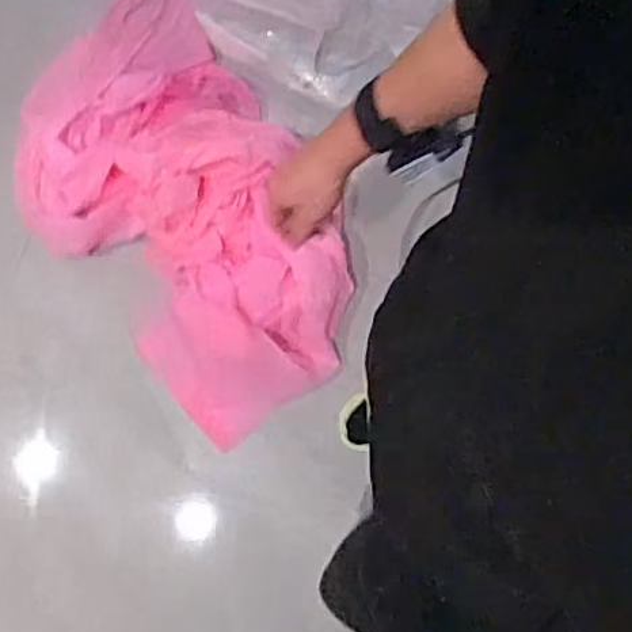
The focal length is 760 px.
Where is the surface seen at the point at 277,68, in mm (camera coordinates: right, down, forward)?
(-73, -467, 1393)

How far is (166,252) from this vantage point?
1.34m

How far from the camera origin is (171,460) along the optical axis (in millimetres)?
1302

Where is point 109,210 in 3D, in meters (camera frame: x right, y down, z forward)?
(-0.361, -0.184, 1.302)

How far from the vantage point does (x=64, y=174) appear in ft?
4.16

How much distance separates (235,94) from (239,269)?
0.36 metres

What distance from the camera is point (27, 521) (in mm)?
1421

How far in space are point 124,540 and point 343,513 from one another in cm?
38.2

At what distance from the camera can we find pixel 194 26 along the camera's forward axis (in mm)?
1368

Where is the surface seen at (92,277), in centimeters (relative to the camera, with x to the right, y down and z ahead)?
(-45.2, -7.9, 152.3)

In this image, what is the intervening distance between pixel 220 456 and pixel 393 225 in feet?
1.71

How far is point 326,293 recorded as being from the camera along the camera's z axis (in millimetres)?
1345

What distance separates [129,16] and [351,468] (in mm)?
951

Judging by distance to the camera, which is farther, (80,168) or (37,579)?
(37,579)

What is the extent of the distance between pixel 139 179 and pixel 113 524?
601mm

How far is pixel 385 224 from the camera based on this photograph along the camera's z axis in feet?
4.65

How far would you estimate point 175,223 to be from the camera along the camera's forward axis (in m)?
1.30

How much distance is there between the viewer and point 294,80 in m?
1.41

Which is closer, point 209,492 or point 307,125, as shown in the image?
point 209,492

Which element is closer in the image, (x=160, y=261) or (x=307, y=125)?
(x=160, y=261)

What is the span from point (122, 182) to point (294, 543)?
0.69 metres
